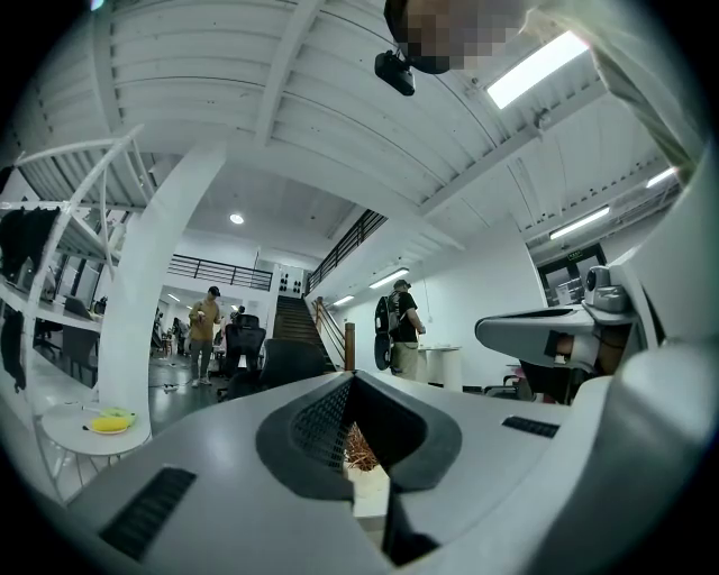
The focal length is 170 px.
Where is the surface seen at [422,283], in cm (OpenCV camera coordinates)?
(141.2, -7.9, 346.6)

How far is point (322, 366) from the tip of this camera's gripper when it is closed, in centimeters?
71.2

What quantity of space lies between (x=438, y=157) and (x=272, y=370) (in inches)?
82.72

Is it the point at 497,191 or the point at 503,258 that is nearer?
the point at 497,191

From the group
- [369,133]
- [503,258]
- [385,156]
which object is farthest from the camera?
[503,258]

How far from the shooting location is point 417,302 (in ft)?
11.374

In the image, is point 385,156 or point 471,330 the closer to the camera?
point 385,156

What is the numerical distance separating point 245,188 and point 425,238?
10.320 feet

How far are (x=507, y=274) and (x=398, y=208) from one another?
191.2 cm

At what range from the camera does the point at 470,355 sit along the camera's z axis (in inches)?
88.49

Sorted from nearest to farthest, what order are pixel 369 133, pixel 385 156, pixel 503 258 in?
pixel 369 133, pixel 385 156, pixel 503 258

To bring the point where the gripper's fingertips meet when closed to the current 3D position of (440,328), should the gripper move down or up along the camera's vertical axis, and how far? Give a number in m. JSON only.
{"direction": "down", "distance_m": 0.692}

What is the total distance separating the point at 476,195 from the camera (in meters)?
1.690

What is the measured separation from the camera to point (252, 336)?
1910 millimetres

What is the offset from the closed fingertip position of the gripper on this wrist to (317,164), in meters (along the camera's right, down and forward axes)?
(-0.398, -1.286, 1.355)

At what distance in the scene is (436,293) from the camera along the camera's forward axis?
312.4cm

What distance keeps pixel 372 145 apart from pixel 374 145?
0.021m

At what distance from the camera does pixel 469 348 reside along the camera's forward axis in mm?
2298

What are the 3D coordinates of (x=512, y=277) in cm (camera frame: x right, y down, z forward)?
(228.7, -13.7, 197.1)

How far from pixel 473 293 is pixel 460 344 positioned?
0.859m

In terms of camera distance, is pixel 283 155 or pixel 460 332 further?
pixel 460 332

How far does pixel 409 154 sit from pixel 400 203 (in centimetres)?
61.5

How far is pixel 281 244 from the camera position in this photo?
380.1 cm

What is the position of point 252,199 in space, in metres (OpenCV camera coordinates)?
(-1.888, -1.601, 2.606)

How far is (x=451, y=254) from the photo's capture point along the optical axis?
3013 millimetres

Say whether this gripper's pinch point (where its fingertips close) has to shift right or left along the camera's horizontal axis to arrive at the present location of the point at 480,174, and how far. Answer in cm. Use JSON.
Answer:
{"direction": "right", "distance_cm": 126.4}

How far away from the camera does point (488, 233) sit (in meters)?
2.405
